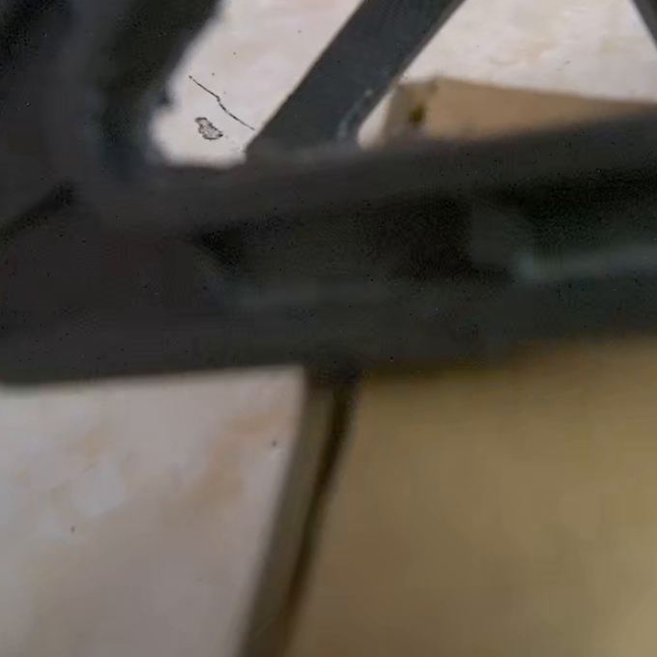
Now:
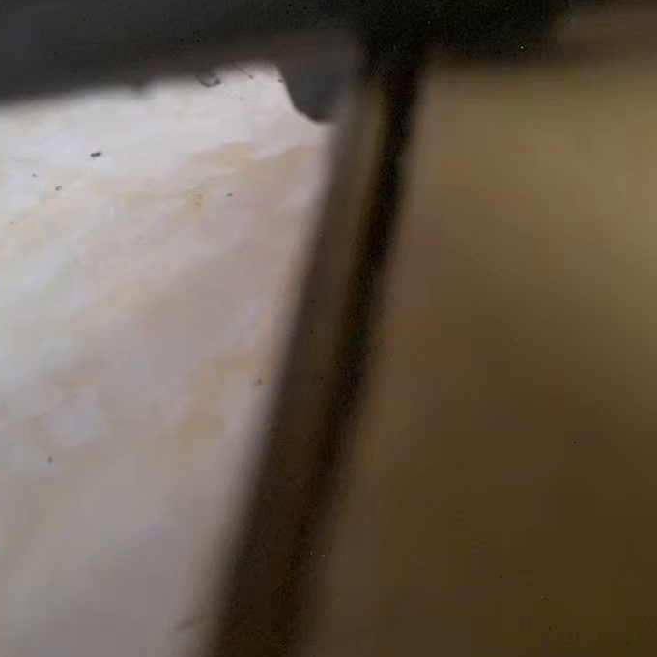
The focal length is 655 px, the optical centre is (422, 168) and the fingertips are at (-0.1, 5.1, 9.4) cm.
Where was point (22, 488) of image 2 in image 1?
[47, 558]
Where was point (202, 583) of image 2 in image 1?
[225, 653]
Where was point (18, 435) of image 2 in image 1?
[42, 503]
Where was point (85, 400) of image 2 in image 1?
[106, 466]
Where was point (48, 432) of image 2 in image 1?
[71, 500]
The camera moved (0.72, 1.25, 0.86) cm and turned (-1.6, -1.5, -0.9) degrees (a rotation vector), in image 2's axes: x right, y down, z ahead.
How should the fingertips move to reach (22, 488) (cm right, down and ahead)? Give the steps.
Match in image 1: (47, 558)
Lens distortion: small
Without the rotation = (47, 558) rotated by (1.6, 1.5, 0.9) degrees = (69, 523)
Parallax in x = 69 − 22 = 47 px
Pixels from centre = 69 − 422 = -353 px
Depth = (focal length × move right − pixels from centre × move ahead) / parallax = (655 × 0.72 − (-353) × 0.86) / 47 = (471.6 − (-303.58)) / 47 = 775.18 / 47 = 16.5 cm
Right of the camera ≈ -10.1 cm
Down from the camera ≈ 7.6 cm
Offset = (right, down, depth) − fingertips = (-10.1, 7.6, 16.5) − (-0.1, 5.1, 9.4) = (-10.0, 2.5, 7.1) cm
Between the fingers? no
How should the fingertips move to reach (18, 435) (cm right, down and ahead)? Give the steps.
Match in image 1: (42, 503)
Lens distortion: small
Without the rotation = (42, 503) rotated by (1.6, 1.5, 0.9) degrees = (65, 470)
Parallax in x = 65 − 18 = 47 px
Pixels from centre = 65 − 422 = -357 px
Depth = (focal length × move right − pixels from centre × move ahead) / parallax = (655 × 0.72 − (-357) × 0.86) / 47 = (471.6 − (-307.02)) / 47 = 778.62 / 47 = 16.6 cm
Right of the camera ≈ -10.3 cm
Down from the camera ≈ 6.3 cm
Offset = (right, down, depth) − fingertips = (-10.3, 6.3, 16.6) − (-0.1, 5.1, 9.4) = (-10.2, 1.2, 7.2) cm
Between the fingers? no
